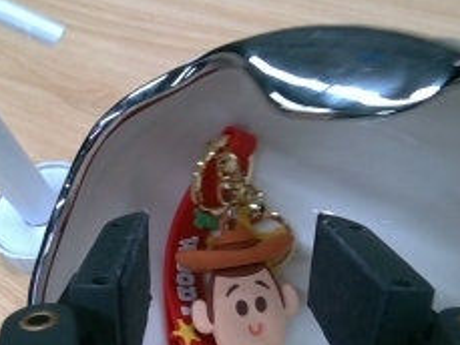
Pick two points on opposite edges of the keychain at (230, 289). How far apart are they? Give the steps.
True size ≈ 4.3 cm
Endpoints: (168, 294), (290, 285)
Apparent size = √((290 − 168)² + (294 − 285)²) = 122 px
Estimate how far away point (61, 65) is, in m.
0.293
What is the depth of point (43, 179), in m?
0.202
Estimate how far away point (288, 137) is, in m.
0.150
